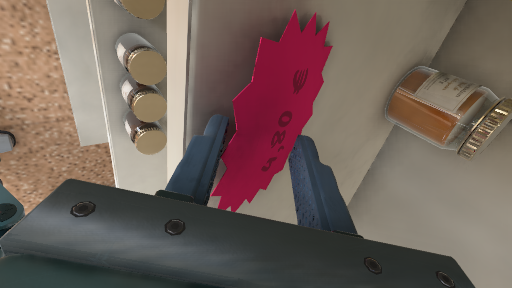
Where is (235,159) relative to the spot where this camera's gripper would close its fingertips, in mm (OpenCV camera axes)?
(-15, 12, -11)

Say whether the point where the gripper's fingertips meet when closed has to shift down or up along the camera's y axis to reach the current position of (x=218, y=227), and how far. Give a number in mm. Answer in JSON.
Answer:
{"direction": "down", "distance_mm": 24}

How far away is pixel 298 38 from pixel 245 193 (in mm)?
115

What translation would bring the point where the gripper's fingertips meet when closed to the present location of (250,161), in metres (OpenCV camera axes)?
(-0.006, 0.015, 0.011)

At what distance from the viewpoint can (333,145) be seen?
0.277 meters

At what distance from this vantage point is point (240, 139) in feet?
0.440

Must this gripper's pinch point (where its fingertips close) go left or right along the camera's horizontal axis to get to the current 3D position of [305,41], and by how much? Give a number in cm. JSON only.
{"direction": "right", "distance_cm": 2.6}

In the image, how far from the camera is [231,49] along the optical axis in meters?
0.136

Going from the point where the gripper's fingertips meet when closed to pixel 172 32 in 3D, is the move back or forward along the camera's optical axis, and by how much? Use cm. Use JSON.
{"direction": "back", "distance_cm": 1.8}

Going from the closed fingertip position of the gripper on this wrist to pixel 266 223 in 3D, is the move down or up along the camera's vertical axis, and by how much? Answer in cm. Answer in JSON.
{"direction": "down", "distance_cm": 2.4}

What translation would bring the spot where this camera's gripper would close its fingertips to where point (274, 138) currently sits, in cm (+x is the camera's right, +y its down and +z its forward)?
(1.1, -0.1, 2.5)

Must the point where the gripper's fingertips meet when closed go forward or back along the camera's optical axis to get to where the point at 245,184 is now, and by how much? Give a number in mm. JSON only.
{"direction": "forward", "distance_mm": 25}

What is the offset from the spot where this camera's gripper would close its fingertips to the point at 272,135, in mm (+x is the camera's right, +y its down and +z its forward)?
(9, -3, 20)

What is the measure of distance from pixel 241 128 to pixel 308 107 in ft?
0.299

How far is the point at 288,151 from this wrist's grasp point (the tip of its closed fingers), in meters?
0.074

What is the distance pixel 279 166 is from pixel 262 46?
0.131 m

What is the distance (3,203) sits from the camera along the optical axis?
2.365 feet

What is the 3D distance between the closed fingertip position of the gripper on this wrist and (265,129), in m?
0.009

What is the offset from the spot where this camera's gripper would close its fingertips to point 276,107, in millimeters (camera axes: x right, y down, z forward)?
(10, -20, 2)

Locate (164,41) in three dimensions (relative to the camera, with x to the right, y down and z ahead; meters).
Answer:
(-0.192, -0.215, 0.509)
